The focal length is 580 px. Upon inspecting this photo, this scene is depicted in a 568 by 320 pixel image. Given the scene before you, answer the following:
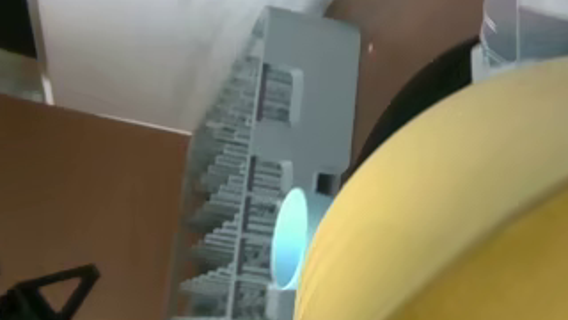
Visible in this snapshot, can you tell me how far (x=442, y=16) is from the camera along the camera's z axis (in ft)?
1.517

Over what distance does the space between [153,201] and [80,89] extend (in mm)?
254

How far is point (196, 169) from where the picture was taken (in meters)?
1.012

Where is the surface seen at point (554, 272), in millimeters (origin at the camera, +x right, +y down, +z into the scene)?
(64, 27, 134)

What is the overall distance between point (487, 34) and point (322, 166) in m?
0.366

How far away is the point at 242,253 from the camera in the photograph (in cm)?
52.9

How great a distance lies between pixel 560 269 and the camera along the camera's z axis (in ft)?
0.437

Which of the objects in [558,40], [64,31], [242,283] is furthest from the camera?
[64,31]

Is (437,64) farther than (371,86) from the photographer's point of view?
No

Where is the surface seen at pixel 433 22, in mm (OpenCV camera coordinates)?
(122, -111, 477)

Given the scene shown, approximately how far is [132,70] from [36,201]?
32.3 centimetres

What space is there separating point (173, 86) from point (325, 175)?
54.4 centimetres

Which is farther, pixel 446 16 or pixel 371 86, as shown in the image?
pixel 371 86

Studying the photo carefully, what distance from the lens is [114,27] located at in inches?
34.15

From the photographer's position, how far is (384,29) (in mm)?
569

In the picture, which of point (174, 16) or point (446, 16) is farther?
point (174, 16)

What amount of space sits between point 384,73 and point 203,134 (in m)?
0.508

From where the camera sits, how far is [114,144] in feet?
3.826

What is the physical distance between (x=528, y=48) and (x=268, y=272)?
37.3 cm

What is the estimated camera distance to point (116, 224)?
3.693 feet

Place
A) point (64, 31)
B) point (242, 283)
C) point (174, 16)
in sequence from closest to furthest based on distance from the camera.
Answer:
point (242, 283) < point (174, 16) < point (64, 31)

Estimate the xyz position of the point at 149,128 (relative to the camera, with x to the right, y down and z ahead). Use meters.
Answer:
(-0.275, -0.062, 1.198)

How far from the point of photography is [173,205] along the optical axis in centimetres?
117.4
